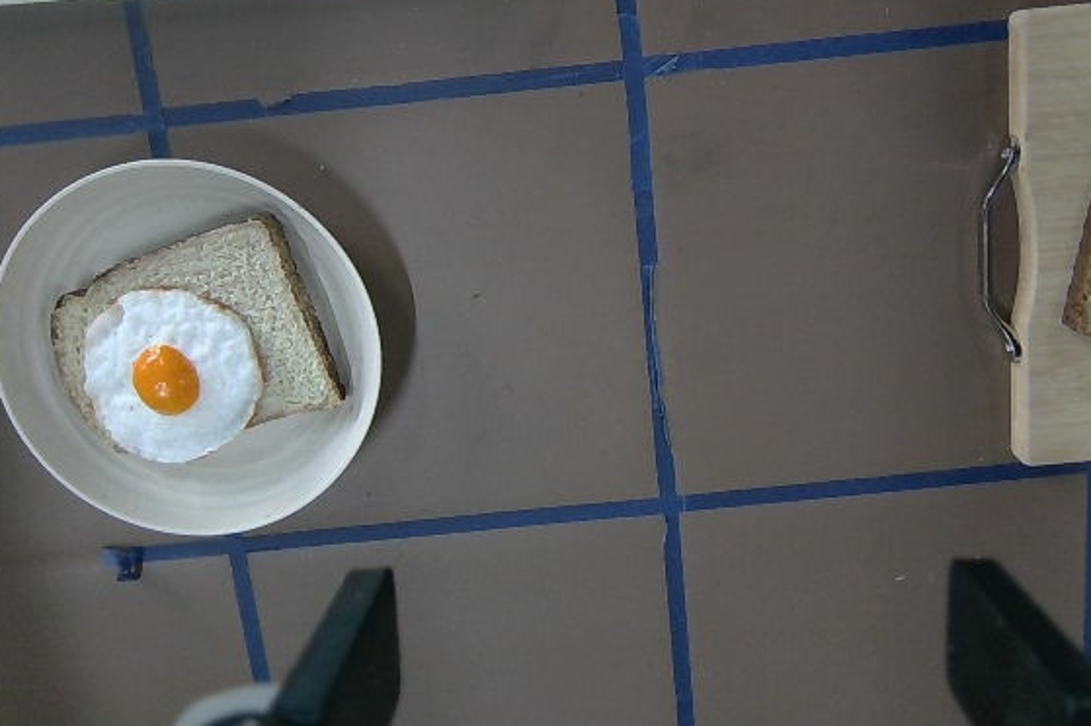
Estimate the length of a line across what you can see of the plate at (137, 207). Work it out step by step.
Physical size ≈ 19.9 cm
Edges: (184, 161), (184, 533)
Size in pixels = 533 - 161 = 372 px
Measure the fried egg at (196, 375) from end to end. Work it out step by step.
Physical size ≈ 9.1 cm
Edges: (84, 375), (260, 375)
Size in pixels = 260 - 84 = 176 px
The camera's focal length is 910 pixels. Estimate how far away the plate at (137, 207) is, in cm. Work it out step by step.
Distance from the camera = focal length · physical size / size in pixels = 910 · 19.9 / 372 = 48.7 cm
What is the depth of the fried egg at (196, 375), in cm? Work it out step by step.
Distance from the camera = focal length · physical size / size in pixels = 910 · 9.1 / 176 = 47.1 cm
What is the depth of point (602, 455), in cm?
49.9
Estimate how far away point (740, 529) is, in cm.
50.8
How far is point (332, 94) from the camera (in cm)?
46.0
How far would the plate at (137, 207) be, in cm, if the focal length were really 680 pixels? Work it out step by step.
Distance from the camera = focal length · physical size / size in pixels = 680 · 19.9 / 372 = 36.4 cm
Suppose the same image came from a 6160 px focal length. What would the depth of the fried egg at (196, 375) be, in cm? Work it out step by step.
Distance from the camera = focal length · physical size / size in pixels = 6160 · 9.1 / 176 = 318.5 cm
